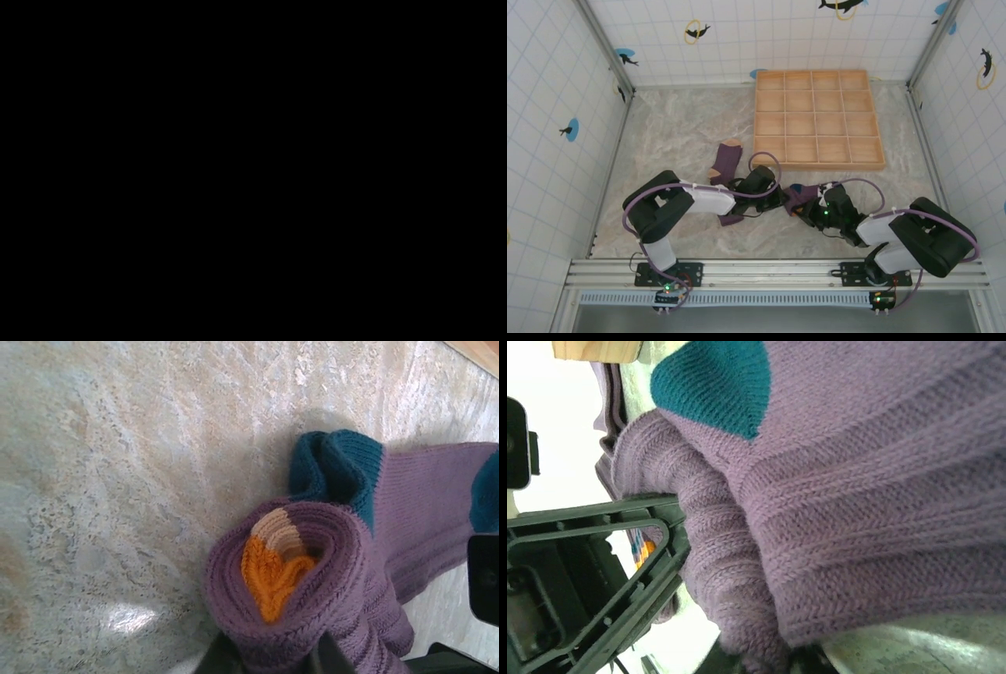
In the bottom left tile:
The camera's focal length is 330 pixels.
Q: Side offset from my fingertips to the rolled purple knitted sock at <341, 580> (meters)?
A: 0.015 to the right
